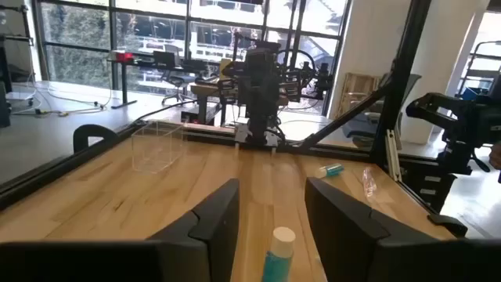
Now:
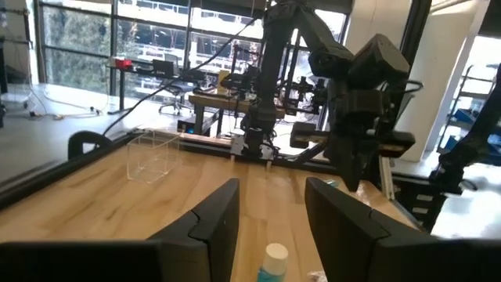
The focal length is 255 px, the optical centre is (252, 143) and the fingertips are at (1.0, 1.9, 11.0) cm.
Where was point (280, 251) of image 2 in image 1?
[287, 234]
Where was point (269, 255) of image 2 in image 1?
[277, 238]
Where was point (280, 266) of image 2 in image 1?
[288, 249]
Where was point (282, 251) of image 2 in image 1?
[289, 235]
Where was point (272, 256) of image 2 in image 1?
[280, 239]
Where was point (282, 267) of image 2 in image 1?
[290, 250]
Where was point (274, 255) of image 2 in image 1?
[282, 238]
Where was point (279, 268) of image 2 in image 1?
[286, 251]
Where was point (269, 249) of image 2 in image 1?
[277, 232]
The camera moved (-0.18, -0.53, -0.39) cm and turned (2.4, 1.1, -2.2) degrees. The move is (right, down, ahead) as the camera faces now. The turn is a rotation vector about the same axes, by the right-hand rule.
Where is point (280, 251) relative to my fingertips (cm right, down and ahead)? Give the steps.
Match in image 1: (287, 234)
Lens distortion: small
Corrected for the turn = (287, 234) rotated by (-2.4, -1.1, 2.2) degrees = (279, 247)
Shift in y = 247 - 251 = -4 px, too small to triangulate
Estimated depth ≈ 25.2 cm
Right of the camera = (x - centre x) × depth / focal length = (280 - 252) × 25.2 / 255 = 2.8 cm
Down from the camera = (y - centre y) × depth / focal length = (251 - 143) × 25.2 / 255 = 10.7 cm
From the fingertips = (right, down, depth) - fingertips = (2.8, 10.7, 25.2) - (1.0, 1.9, 11.0) = (1.8, 8.8, 14.2) cm
If I closed now, would that point be between the fingertips? no
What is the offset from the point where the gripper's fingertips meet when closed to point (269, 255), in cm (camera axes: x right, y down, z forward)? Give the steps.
Match in image 1: (277, 238)
Lens distortion: small
Corrected for the turn = (277, 238) rotated by (-2.4, -1.1, 2.2) degrees = (269, 251)
Shift in y = 251 - 255 = -4 px, too small to triangulate
Estimated depth ≈ 24.5 cm
Right of the camera ≈ 1.7 cm
Down from the camera ≈ 10.9 cm
From the fingertips = (right, down, depth) - fingertips = (1.7, 10.9, 24.5) - (1.0, 1.9, 11.0) = (0.7, 9.0, 13.5) cm
If I closed now, would that point be between the fingertips? no
